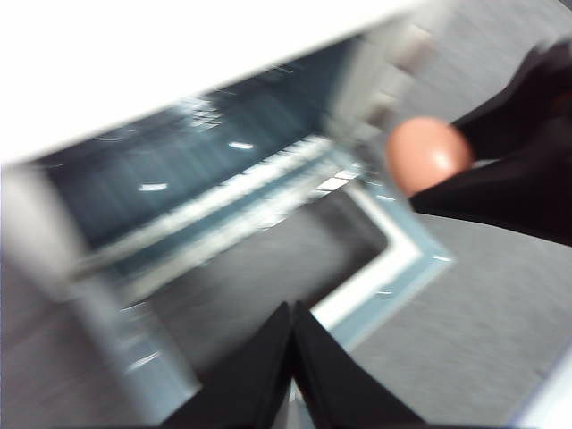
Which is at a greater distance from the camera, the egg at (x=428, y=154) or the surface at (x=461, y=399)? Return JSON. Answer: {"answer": "surface at (x=461, y=399)"}
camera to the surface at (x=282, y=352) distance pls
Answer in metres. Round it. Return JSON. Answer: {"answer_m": 0.10}
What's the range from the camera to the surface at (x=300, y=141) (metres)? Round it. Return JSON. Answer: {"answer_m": 0.45}
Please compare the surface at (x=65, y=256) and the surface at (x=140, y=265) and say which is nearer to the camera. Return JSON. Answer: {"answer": "surface at (x=65, y=256)"}
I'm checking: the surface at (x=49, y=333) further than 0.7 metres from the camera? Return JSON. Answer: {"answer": false}
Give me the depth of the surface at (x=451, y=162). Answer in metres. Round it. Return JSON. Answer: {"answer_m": 0.18}
